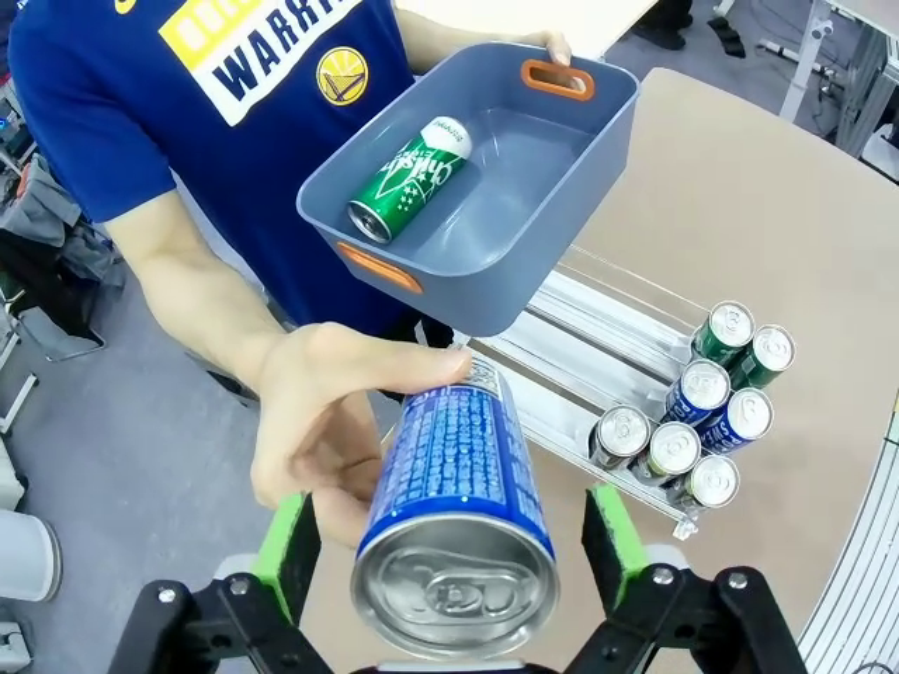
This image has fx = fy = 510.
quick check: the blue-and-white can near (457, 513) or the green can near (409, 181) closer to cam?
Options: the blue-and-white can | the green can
the blue-and-white can
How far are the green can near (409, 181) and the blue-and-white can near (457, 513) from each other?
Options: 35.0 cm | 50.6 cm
35.0 cm
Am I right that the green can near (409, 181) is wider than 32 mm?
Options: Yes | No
Yes
